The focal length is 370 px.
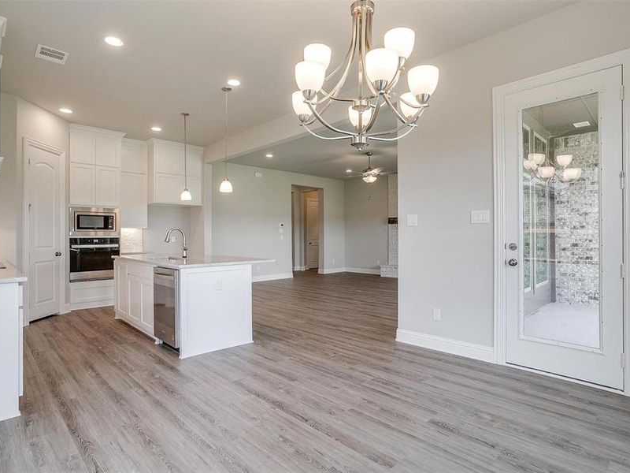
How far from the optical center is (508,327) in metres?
3.16

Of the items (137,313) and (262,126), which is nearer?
(137,313)

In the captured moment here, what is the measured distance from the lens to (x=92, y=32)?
3.22m

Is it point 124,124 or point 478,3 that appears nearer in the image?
point 478,3

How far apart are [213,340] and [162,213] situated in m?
4.49

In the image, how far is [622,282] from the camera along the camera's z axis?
8.52 feet

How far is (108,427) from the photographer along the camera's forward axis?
224 cm

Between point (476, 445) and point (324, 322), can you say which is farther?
point (324, 322)

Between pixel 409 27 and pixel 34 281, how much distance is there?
5.44m

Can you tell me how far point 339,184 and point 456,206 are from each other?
25.5 feet

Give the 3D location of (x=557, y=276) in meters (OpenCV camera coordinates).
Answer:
(1.94, 0.32, 2.96)

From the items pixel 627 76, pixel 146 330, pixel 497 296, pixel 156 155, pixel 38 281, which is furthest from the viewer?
pixel 156 155

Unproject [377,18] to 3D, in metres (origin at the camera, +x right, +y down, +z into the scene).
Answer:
(0.50, -1.74, 2.95)

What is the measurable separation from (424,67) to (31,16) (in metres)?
3.10

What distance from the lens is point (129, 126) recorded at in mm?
5947

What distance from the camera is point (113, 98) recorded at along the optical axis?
15.5 ft

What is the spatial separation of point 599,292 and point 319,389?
220 centimetres

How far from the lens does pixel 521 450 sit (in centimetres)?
196

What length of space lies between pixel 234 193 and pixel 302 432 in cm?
708

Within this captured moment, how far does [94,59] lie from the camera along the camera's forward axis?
3691mm

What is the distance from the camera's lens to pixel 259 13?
293 cm

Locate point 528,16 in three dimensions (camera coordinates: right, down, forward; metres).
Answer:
(1.71, -1.76, 2.95)

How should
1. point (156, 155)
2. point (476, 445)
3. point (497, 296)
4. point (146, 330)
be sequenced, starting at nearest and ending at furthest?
1. point (476, 445)
2. point (497, 296)
3. point (146, 330)
4. point (156, 155)
